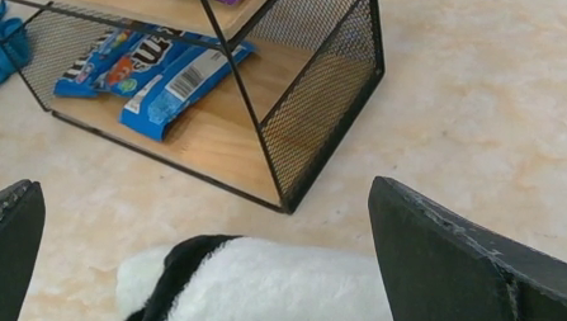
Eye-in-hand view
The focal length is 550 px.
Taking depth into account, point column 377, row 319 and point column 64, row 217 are 34.5 cm apart.
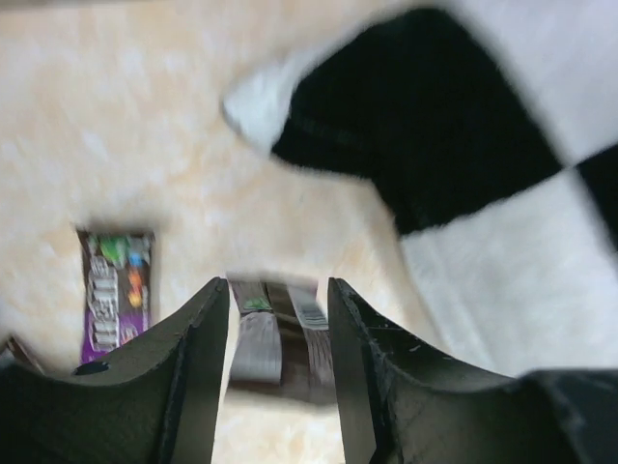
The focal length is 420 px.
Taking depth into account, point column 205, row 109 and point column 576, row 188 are 25.0 cm apart.
